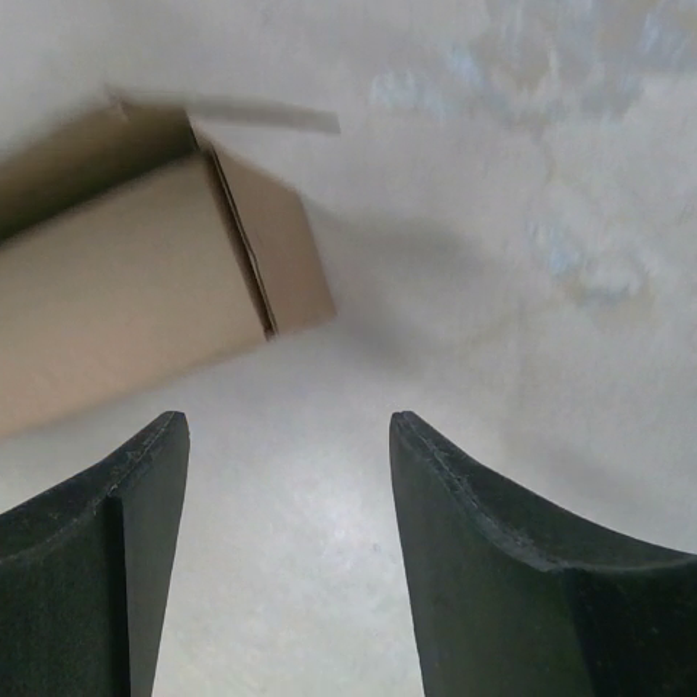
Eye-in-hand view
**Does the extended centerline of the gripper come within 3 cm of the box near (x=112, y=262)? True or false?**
False

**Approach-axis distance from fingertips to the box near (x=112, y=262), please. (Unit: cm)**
3.9 cm

